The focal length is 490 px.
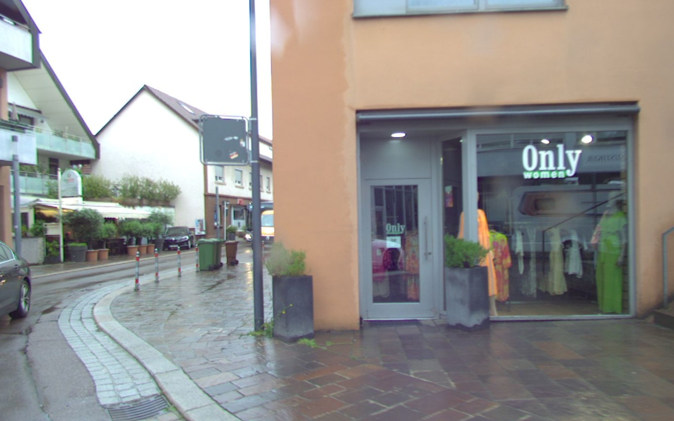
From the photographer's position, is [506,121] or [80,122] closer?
[506,121]

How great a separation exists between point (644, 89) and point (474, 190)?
252 centimetres

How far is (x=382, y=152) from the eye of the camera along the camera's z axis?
7.31 metres

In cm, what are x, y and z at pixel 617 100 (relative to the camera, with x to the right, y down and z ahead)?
(371, -142, 663)

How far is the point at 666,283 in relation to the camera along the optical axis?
6.50 m

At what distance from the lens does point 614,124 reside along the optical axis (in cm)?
670

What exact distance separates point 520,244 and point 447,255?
7.60 feet

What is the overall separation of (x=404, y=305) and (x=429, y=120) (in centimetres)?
261

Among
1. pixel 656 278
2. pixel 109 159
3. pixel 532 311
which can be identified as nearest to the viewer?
pixel 656 278

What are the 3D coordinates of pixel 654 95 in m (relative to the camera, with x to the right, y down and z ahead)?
(4.15, -1.46, 6.58)

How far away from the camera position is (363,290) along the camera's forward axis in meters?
6.76

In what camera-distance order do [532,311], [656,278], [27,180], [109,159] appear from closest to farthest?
1. [656,278]
2. [532,311]
3. [27,180]
4. [109,159]

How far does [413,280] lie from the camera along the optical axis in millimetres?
8289

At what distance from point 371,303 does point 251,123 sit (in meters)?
3.05

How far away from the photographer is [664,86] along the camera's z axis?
6.59 metres

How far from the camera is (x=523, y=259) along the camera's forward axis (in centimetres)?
834

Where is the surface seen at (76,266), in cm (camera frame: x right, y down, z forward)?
(-1099, 231, 2041)

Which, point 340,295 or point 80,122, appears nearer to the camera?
point 340,295

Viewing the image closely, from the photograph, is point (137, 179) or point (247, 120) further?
point (137, 179)

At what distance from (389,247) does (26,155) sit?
15486 millimetres

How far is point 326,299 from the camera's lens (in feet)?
21.4

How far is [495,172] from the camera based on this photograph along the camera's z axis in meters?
6.68

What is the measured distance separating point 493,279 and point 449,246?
678mm
